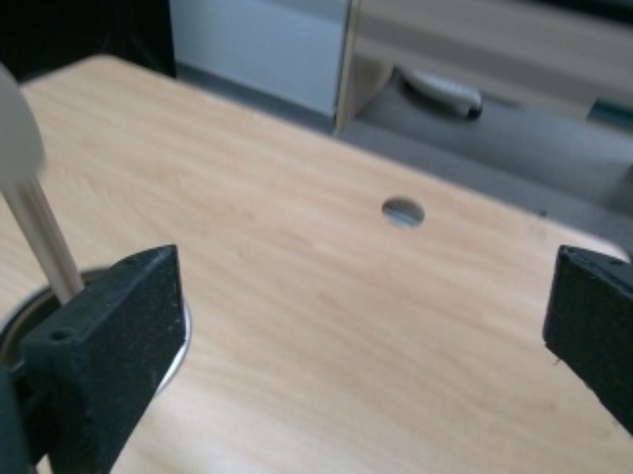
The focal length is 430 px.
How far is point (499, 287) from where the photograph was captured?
424mm

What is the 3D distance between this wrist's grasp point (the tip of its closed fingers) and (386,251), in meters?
0.338

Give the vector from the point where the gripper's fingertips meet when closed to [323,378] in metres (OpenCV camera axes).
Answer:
(-0.006, 0.105, 0.227)

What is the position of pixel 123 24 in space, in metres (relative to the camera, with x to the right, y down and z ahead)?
(-0.634, -0.701, 1.422)

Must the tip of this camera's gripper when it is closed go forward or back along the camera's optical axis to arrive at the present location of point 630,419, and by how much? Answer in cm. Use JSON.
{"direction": "back", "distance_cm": 3.9}

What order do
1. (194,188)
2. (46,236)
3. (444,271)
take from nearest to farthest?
(46,236)
(444,271)
(194,188)

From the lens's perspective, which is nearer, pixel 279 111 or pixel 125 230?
pixel 125 230

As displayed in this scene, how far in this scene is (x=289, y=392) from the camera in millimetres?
329

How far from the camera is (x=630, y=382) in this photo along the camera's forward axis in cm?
7.3

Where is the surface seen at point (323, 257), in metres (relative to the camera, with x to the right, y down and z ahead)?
(0.007, 0.021, 0.430)

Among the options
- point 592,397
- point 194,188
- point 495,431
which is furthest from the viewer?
point 194,188

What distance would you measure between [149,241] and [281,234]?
0.426 ft

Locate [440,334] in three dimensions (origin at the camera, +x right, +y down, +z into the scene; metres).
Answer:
(0.110, 0.087, 0.377)

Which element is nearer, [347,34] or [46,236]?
[46,236]

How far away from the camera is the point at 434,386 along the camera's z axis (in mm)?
342

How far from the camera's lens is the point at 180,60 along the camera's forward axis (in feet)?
6.104

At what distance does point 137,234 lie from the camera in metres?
0.430

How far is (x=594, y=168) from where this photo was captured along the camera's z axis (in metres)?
1.712

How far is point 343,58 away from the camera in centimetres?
150.4

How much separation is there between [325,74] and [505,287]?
132.6cm

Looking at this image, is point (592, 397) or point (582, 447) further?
point (592, 397)

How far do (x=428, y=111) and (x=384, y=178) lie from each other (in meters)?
1.504

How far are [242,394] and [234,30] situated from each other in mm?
1620

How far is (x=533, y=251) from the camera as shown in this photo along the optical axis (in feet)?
1.525

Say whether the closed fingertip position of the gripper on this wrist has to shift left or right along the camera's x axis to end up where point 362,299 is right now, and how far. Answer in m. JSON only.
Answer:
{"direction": "right", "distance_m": 0.032}

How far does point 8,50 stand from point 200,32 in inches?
26.12

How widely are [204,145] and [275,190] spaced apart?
124 mm
